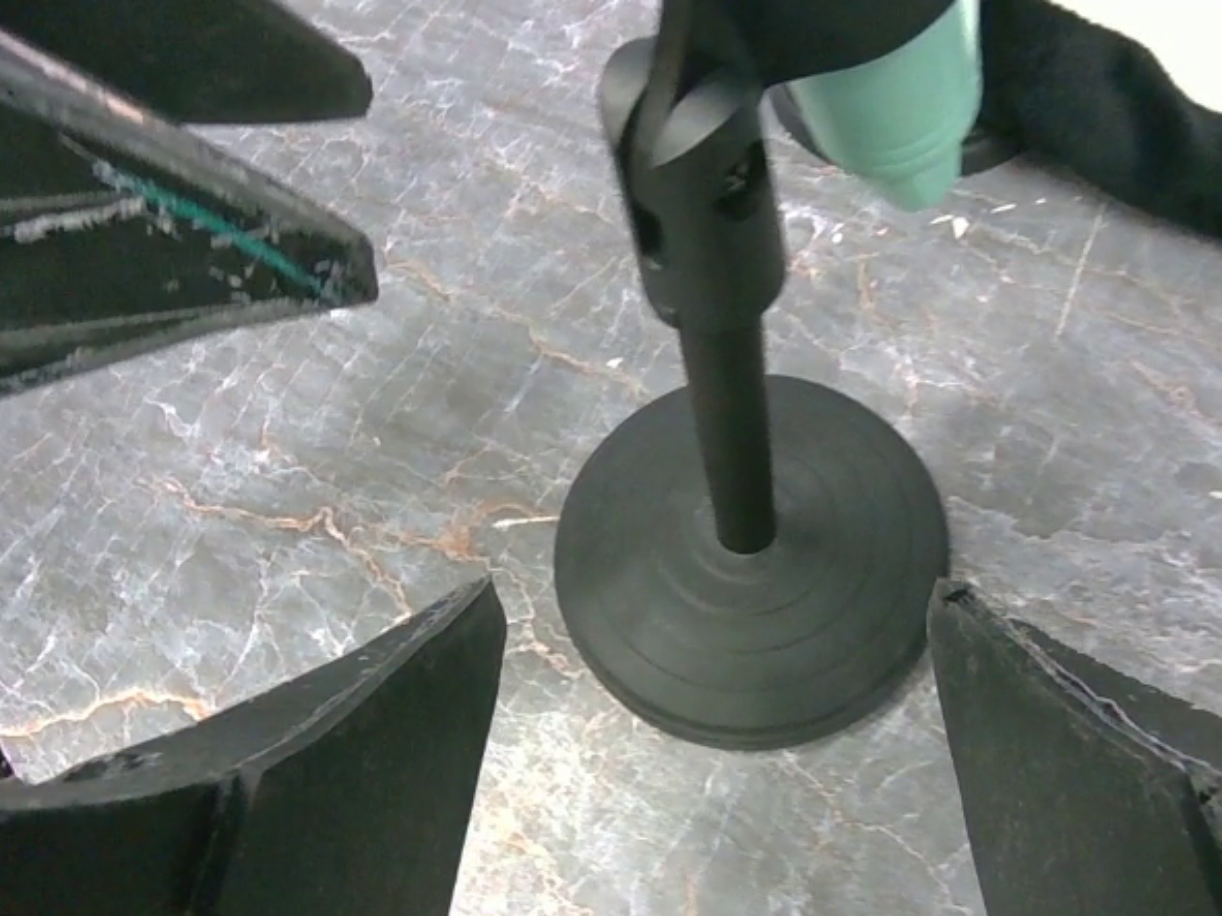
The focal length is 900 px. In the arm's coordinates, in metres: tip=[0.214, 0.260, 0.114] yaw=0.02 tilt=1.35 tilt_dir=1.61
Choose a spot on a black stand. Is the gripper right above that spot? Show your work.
Black stand: at (755, 522)
Spot straight below the gripper: (747, 724)
Error right in the picture ≈ 0.004 m
Error up in the picture ≈ 0.045 m
Picture right, in the arm's axes = (cos(yaw), sin(yaw)) = (cos(0.02), sin(0.02)) = (1.000, 0.020)
Picture up, in the arm's axes = (-sin(yaw), cos(yaw)) = (-0.020, 1.000)
Move = error right × picture right + error up × picture up = 0.004 × (1.000, 0.020) + 0.045 × (-0.020, 1.000) = (0.003, 0.045) m
New position = tip + move = (0.214, 0.260) + (0.003, 0.045) = (0.217, 0.305) m
Length of the move = √(0.003² + 0.045²) = 0.045 m
Lined up (within 0.02 m)? 0.045 ≥ 0.02, so no
